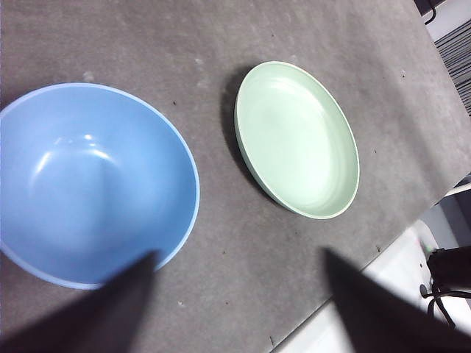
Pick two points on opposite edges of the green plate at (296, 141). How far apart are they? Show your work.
Physical span: about 19.3 cm
Opposite edges: (258, 65), (333, 216)
Apparent span = sqrt((333 - 258)^2 + (216 - 65)^2) = 169 px
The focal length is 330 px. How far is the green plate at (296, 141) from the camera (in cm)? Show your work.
Depth = focal length * physical span / apparent span = 330 * 19.3 / 169 = 37.7 cm
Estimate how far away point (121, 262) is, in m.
0.240
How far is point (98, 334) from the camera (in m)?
0.079
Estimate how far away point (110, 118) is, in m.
0.259
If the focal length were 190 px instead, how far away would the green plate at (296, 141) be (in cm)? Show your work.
Depth = focal length * physical span / apparent span = 190 * 19.3 / 169 = 21.7 cm
